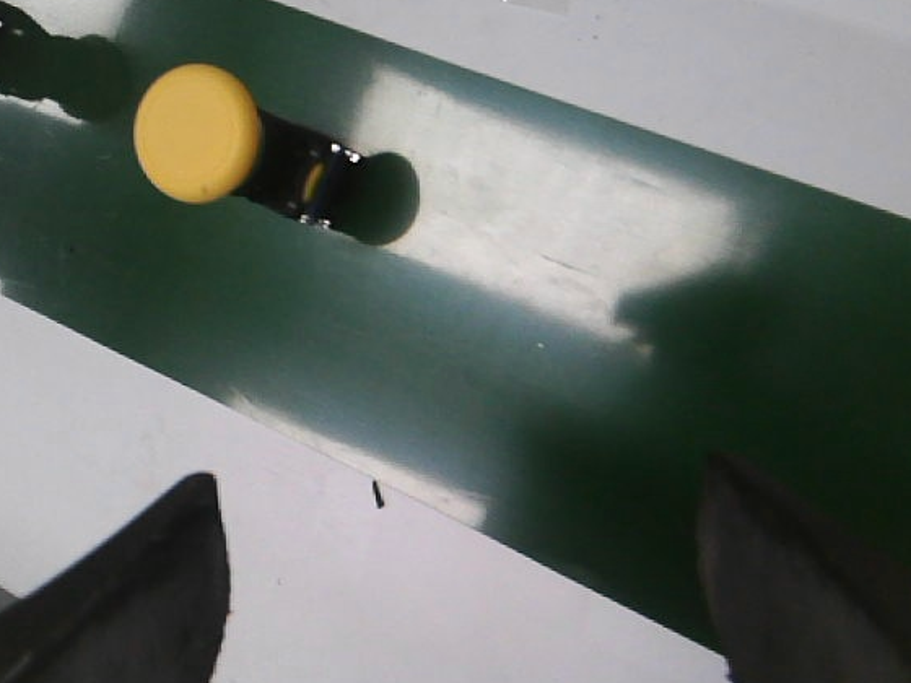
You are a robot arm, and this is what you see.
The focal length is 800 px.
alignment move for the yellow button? Left: 7.1 cm and up: 4.1 cm
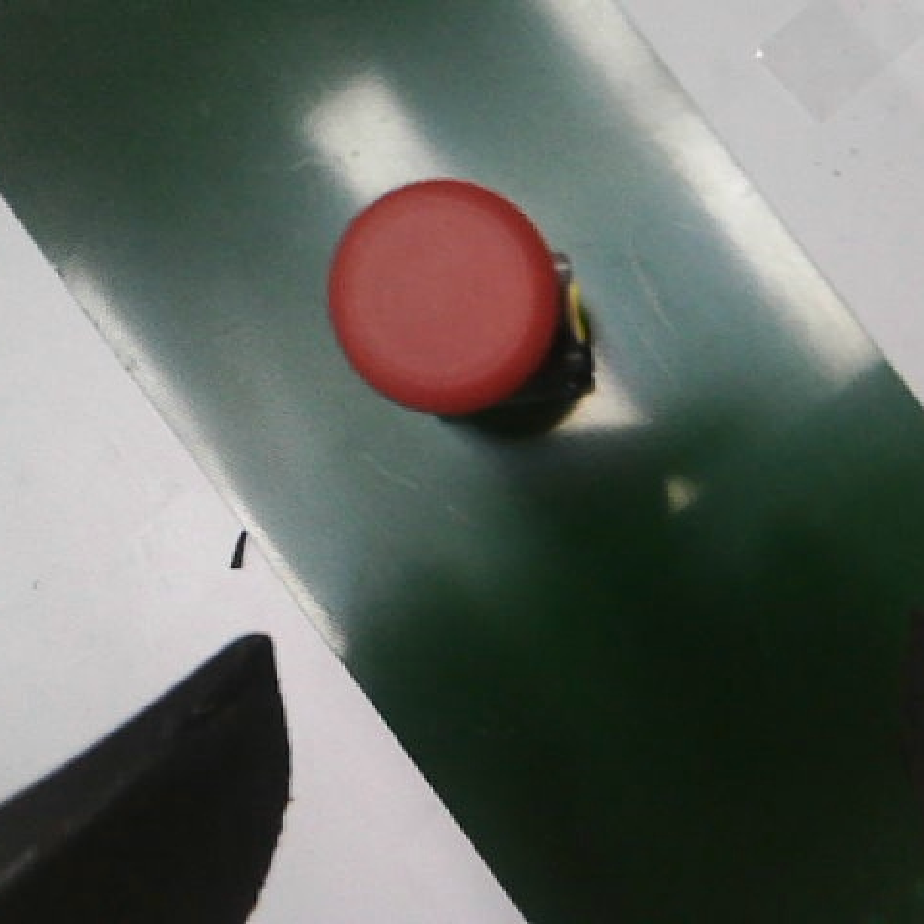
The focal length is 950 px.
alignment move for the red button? Left: 2.2 cm and up: 4.7 cm
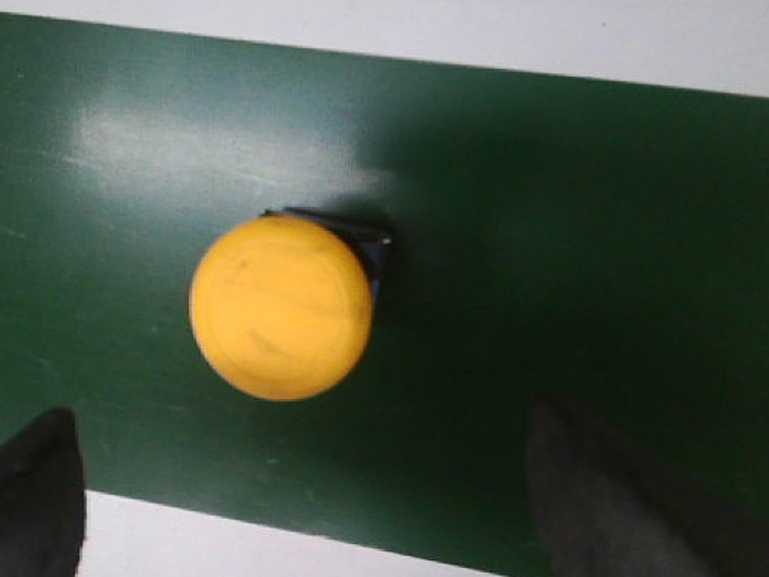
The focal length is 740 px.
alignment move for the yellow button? Left: 0.7 cm and up: 1.2 cm
